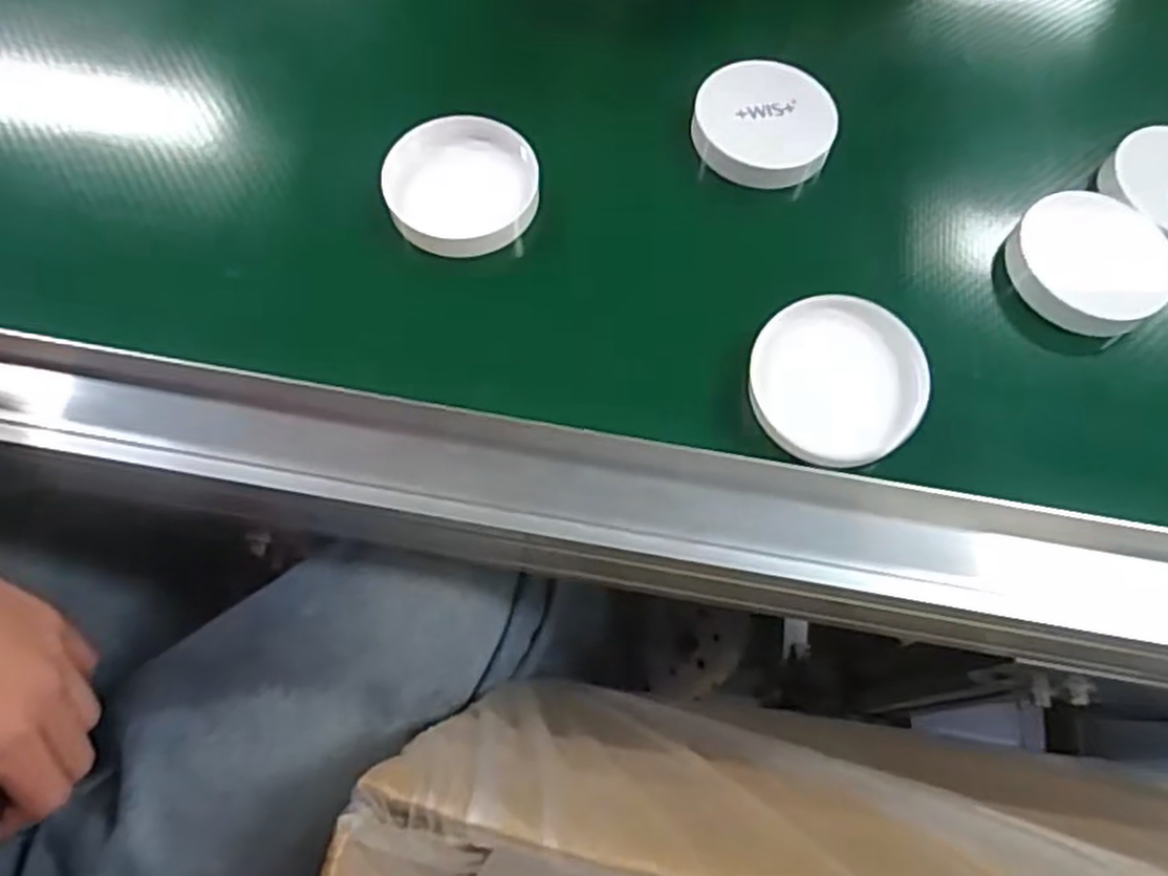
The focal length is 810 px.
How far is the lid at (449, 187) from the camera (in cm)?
41.3
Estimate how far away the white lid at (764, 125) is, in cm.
44.7
